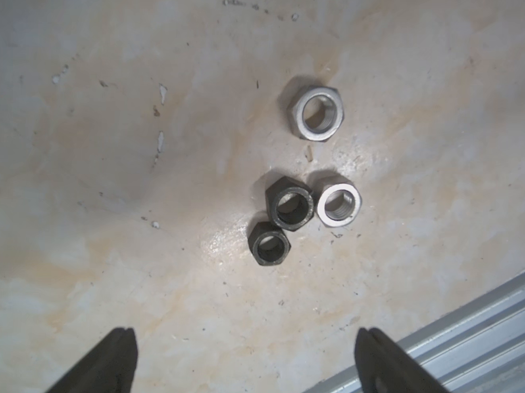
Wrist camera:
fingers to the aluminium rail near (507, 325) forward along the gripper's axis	6.6 cm
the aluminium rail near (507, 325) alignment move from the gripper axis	19.4 cm right, then 8.2 cm down
